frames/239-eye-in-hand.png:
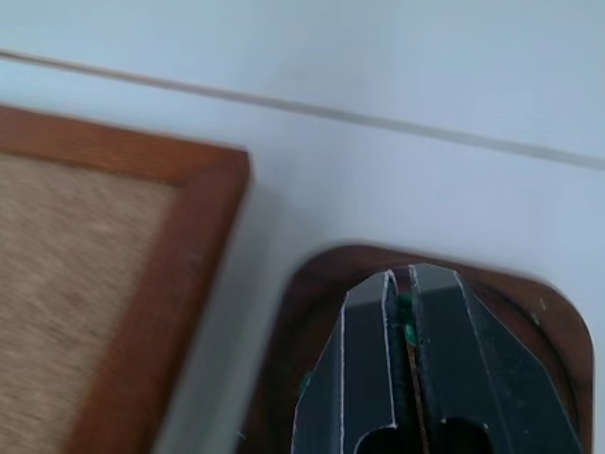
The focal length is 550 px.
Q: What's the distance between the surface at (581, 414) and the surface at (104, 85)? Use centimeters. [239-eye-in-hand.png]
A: 19.9
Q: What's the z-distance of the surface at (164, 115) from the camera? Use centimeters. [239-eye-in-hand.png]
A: 20.7
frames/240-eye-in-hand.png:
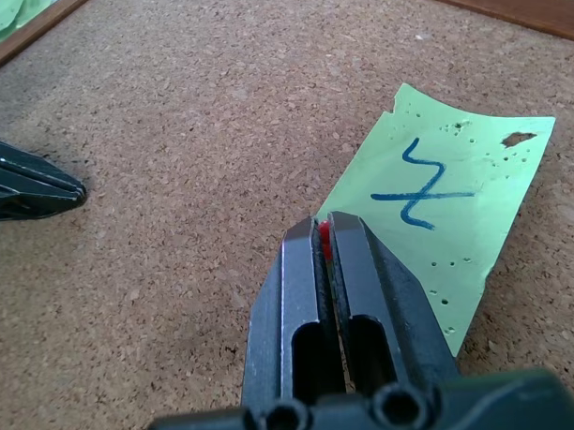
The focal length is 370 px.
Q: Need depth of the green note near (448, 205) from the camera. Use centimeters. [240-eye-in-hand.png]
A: 10.4
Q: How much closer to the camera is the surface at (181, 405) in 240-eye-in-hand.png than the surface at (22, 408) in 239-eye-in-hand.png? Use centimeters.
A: 2.4
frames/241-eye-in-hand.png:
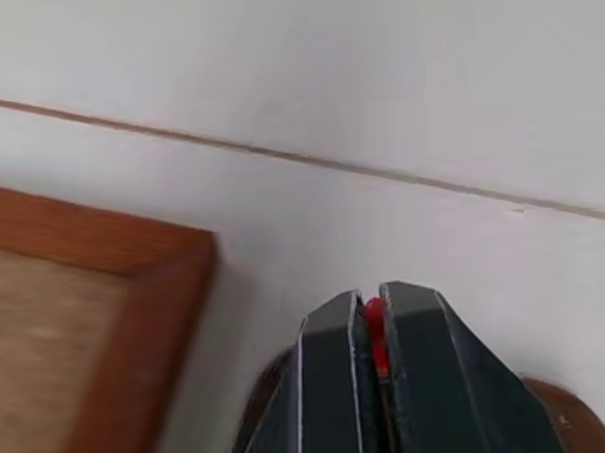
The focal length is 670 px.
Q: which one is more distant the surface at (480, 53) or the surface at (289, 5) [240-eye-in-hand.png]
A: surface at (289, 5)
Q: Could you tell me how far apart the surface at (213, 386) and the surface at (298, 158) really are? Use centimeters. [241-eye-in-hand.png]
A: 7.3
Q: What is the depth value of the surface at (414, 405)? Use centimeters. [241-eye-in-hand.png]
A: 6.6
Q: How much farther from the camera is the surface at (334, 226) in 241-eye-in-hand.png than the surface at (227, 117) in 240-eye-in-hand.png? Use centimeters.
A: 3.4
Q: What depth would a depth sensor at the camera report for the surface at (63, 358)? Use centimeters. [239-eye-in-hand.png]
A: 13.7
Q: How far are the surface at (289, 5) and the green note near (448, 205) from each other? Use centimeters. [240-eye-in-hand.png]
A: 13.0
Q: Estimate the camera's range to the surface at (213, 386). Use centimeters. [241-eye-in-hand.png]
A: 15.7
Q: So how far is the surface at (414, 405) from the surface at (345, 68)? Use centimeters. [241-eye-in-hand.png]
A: 16.3
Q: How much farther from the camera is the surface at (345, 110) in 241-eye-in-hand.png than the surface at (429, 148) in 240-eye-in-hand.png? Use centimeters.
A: 9.3
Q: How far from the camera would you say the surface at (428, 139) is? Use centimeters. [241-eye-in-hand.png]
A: 20.2
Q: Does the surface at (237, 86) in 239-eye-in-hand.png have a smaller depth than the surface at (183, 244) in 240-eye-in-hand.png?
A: No
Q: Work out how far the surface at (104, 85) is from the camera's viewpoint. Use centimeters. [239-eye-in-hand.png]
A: 21.4
